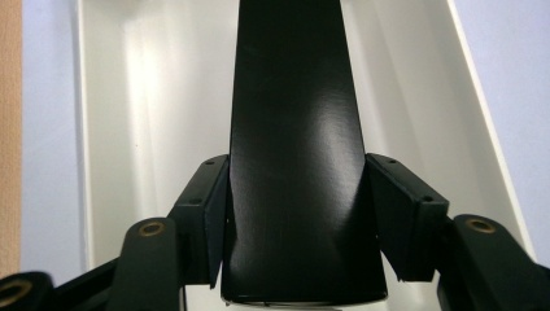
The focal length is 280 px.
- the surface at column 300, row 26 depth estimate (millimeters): 126
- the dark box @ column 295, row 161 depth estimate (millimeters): 94
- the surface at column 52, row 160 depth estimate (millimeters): 172
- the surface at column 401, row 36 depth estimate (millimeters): 195
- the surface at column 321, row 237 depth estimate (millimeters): 85
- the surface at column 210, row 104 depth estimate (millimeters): 199
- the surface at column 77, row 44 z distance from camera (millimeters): 188
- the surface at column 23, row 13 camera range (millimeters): 183
